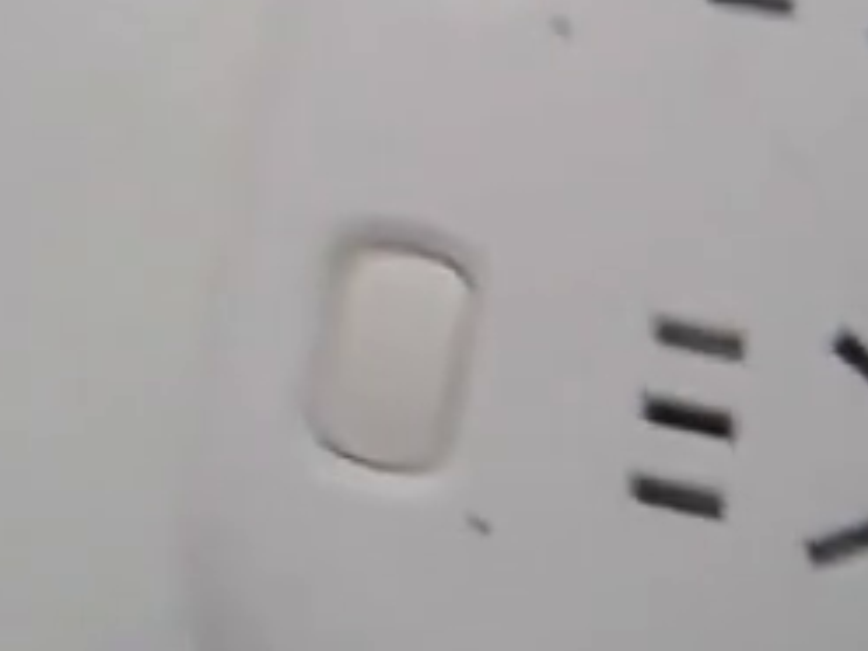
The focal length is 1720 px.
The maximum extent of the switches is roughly 2 centimetres.
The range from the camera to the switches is 15 centimetres.
